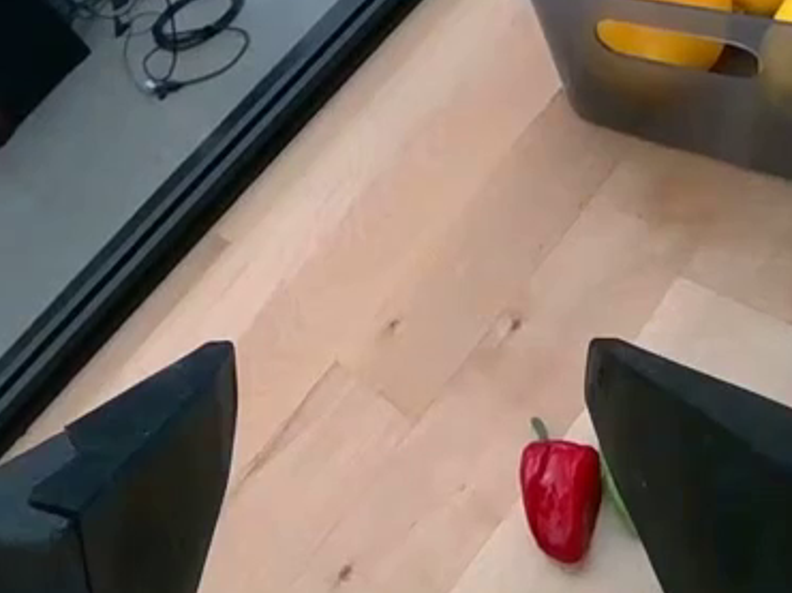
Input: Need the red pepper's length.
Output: Best guess, 36 millimeters.
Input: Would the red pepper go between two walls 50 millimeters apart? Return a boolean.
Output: true
